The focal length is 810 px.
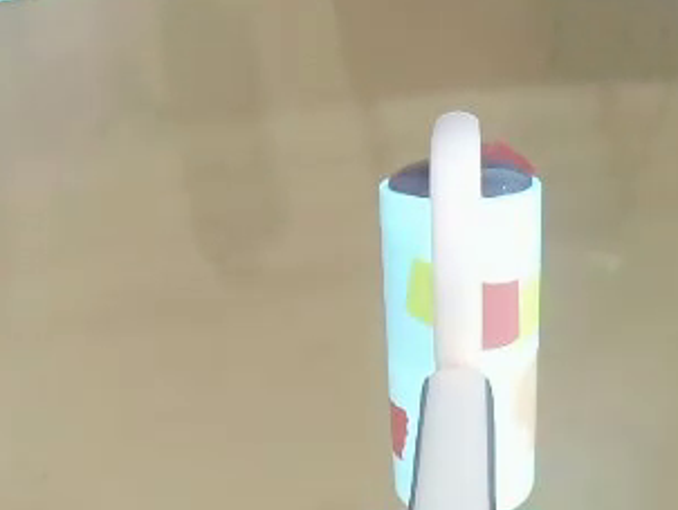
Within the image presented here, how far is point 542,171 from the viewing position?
533 mm

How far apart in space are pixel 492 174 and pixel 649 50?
1.489 ft

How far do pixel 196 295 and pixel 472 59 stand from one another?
0.775 ft

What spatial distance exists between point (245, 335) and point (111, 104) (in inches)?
5.81

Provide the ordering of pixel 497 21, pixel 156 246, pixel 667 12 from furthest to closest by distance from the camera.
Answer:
pixel 667 12 > pixel 497 21 > pixel 156 246

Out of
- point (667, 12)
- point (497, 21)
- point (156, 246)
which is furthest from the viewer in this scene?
point (667, 12)

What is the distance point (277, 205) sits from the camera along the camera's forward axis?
18.14 inches

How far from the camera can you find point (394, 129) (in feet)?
1.62

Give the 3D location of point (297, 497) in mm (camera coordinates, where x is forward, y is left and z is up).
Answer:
(447, 25, -136)

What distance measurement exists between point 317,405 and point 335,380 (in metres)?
0.02

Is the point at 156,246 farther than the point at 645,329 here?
No

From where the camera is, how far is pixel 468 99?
51.6 centimetres

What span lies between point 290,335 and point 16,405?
0.513ft

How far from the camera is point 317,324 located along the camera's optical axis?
0.46 m

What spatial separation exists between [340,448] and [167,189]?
176 millimetres

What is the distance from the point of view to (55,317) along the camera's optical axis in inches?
16.09

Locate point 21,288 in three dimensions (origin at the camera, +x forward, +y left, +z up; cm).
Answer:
(40.3, 16.6, -1.4)

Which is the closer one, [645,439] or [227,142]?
[227,142]

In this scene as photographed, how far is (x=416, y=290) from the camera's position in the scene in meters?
0.20

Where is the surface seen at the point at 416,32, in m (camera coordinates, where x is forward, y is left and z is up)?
(0.506, -0.047, 0.143)

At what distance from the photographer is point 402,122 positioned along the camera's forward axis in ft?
1.63

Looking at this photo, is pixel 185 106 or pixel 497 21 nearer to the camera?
pixel 185 106

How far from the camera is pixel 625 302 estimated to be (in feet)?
1.81
